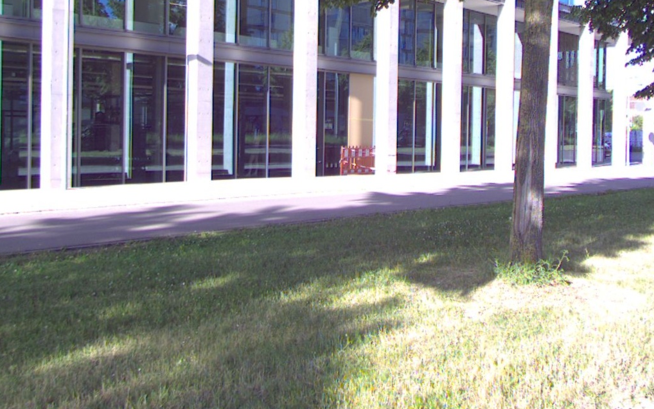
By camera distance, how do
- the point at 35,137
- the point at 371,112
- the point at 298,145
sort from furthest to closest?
the point at 371,112
the point at 298,145
the point at 35,137

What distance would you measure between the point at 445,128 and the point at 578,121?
1425cm

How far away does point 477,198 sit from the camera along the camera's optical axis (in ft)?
48.7

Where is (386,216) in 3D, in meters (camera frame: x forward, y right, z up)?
(11.67, 1.05, -0.19)

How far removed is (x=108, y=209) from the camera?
1088cm

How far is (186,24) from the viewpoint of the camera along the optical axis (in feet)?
52.2

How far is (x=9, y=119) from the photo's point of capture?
16.1 metres

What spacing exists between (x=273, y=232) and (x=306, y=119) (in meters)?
9.49

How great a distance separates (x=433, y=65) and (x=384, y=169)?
21.4 ft

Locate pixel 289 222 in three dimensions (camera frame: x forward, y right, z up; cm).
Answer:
(1037, -62, -27)

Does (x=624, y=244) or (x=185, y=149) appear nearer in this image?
(x=624, y=244)

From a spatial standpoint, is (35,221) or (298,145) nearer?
(35,221)

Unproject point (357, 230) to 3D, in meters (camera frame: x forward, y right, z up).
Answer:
(9.46, 0.43, -0.35)

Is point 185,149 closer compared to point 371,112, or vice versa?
point 185,149

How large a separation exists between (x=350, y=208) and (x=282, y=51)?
937 centimetres

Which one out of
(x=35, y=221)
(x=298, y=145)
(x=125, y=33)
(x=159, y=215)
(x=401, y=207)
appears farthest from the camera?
(x=298, y=145)

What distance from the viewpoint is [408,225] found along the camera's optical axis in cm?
998

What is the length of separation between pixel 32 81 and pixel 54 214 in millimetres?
6258

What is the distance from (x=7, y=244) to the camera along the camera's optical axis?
306 inches

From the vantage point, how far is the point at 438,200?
555 inches

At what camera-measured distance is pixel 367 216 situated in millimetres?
11544

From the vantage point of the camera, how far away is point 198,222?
991 centimetres

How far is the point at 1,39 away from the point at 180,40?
4637 mm
